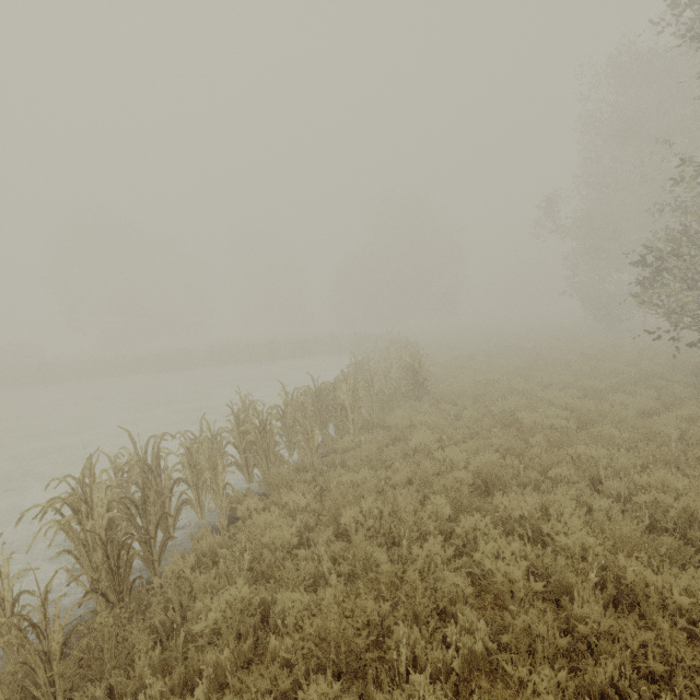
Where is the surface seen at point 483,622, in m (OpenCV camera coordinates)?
(1.35, 2.74, 3.52)

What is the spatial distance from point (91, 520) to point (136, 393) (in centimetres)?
1980

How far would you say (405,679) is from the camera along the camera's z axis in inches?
129

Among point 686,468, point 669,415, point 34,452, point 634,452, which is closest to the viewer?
point 686,468

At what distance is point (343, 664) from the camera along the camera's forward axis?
130 inches

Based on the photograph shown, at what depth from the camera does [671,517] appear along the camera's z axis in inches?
193

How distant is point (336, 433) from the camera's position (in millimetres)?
9953

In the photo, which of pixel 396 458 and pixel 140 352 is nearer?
pixel 396 458

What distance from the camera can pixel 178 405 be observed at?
18.0 m

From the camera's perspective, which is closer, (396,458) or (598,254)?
(396,458)

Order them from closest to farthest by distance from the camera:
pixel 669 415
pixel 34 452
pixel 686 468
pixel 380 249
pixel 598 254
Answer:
1. pixel 686 468
2. pixel 669 415
3. pixel 34 452
4. pixel 598 254
5. pixel 380 249

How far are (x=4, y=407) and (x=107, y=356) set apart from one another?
77.8ft

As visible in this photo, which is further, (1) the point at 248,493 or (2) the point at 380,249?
(2) the point at 380,249

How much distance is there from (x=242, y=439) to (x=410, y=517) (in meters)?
4.33

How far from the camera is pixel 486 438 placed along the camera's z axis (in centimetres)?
848

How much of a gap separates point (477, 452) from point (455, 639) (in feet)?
15.0

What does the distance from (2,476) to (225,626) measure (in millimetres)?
11040

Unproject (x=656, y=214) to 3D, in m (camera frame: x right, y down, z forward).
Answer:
(21.02, -9.26, 23.98)
